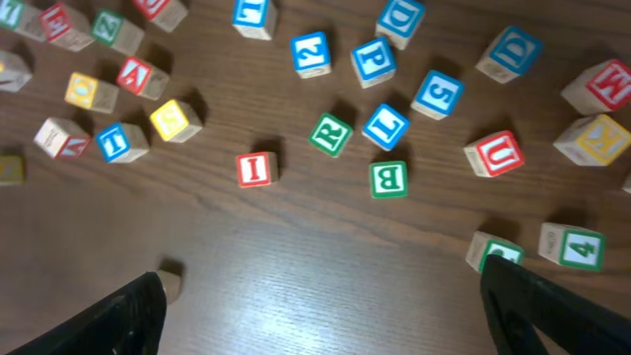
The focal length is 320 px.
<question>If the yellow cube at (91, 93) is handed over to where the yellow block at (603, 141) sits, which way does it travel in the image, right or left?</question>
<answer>Right</answer>
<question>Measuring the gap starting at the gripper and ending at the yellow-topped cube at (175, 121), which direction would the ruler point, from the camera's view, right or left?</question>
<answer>Left</answer>
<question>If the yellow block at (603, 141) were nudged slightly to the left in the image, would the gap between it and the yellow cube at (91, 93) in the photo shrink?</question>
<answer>Yes</answer>
